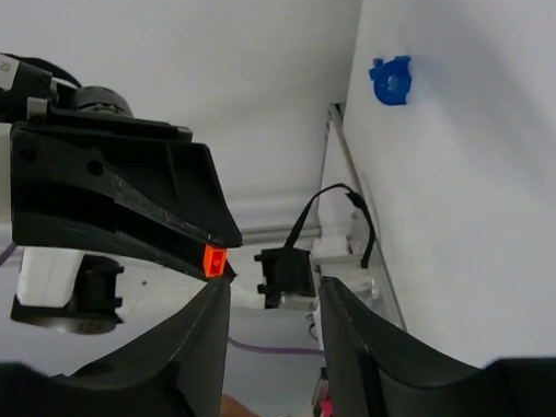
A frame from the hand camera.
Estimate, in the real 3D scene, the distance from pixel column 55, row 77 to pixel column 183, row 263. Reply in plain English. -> About 18.1 centimetres apart.
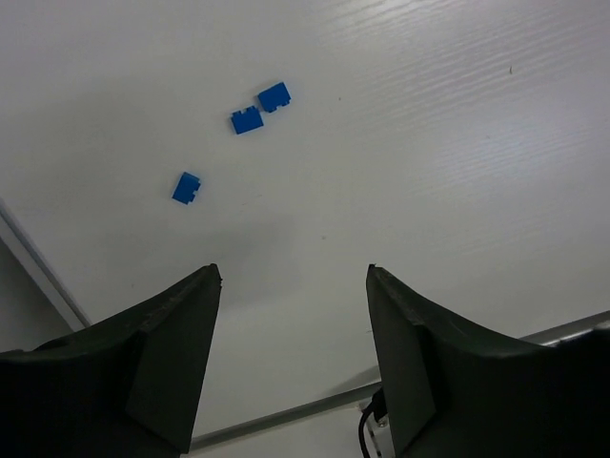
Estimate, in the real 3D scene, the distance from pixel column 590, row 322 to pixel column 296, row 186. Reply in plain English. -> About 26.6 centimetres apart.
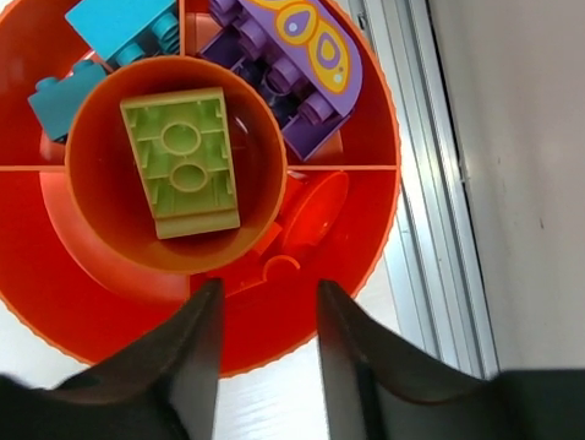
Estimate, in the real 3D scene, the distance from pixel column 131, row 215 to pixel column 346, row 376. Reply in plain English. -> About 10.7 centimetres apart.
